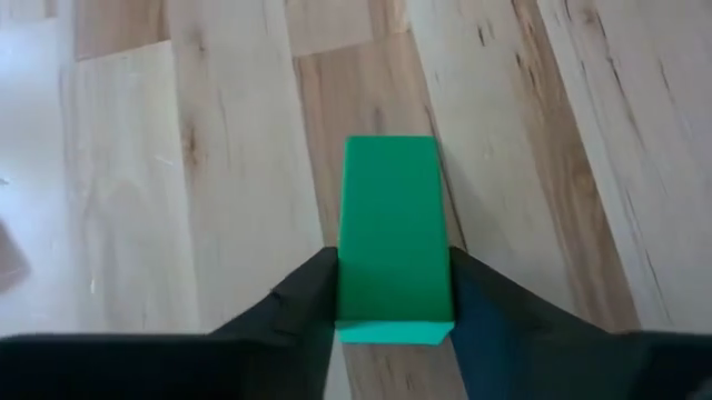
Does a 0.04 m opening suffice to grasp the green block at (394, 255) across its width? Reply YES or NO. YES
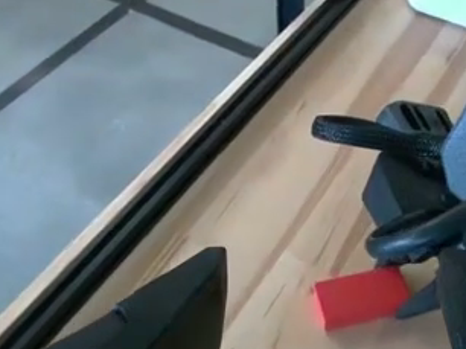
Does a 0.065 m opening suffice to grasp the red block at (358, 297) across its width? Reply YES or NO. YES
